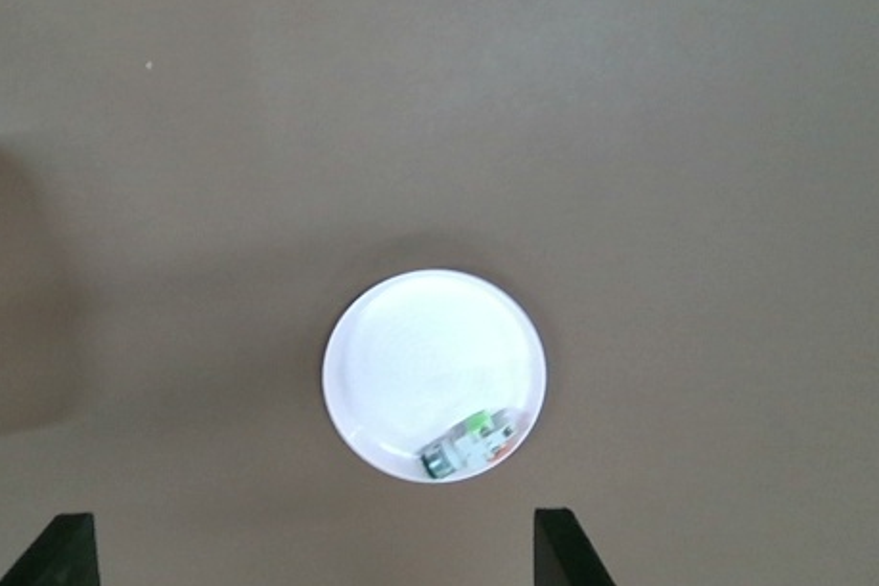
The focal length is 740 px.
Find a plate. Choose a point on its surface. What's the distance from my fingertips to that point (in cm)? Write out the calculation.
Where the fingertips would meet: pixel (315, 525), depth ≈ 16.4 cm
Plate: pixel (433, 349), depth ≈ 62.4 cm
Ahead = object depth − fingertip depth = 62.4 − 16.4 = 46.0 cm
Right of the fingertips ≈ 6.9 cm
Down from the fingertips ≈ 1.9 cm
Total distance = √(ahead² + right² + down²) = √(46.0² + 6.9² + 1.9²) = 46.6 cm
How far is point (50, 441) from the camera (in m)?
0.666
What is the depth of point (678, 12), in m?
0.575
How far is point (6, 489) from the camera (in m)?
0.676
